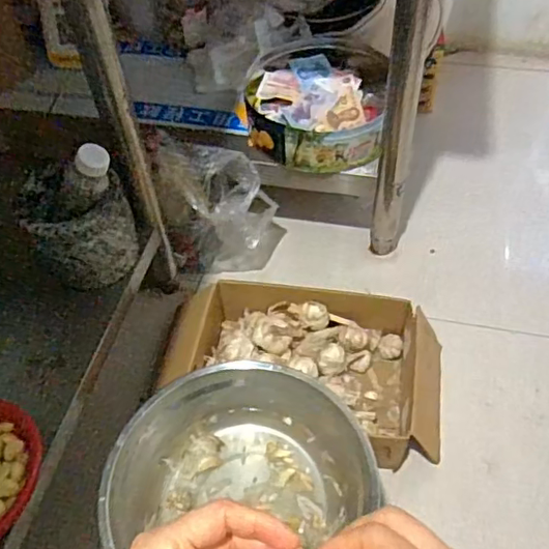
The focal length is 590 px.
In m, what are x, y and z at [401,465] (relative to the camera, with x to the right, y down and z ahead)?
(0.184, 0.278, 0.851)

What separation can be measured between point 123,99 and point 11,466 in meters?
0.467

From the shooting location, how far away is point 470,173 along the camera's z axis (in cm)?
127.0

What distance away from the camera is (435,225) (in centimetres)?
116.0

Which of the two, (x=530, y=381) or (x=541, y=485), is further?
(x=530, y=381)

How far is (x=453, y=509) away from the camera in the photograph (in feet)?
2.691

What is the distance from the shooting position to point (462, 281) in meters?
1.090

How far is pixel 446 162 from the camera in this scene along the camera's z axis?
1290mm

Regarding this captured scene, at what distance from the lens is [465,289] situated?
3.541 ft

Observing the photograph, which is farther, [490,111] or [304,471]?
[490,111]

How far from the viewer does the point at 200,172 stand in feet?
3.093

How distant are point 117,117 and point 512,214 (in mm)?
806

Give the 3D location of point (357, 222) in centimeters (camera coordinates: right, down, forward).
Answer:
(16.6, -10.4, 116.6)

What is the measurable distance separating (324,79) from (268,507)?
746mm

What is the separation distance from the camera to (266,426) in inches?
25.08

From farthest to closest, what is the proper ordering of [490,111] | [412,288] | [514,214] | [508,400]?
[490,111]
[514,214]
[412,288]
[508,400]

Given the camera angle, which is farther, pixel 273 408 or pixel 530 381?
pixel 530 381

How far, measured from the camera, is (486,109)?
4.624ft

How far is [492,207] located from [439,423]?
1.708 ft

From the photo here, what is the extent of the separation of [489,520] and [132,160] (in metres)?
0.709

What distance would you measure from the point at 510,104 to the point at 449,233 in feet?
1.625

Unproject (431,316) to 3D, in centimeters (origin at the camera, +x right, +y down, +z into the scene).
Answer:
(28.2, 7.5, 105.1)

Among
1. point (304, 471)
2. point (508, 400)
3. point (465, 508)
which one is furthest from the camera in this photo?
point (508, 400)
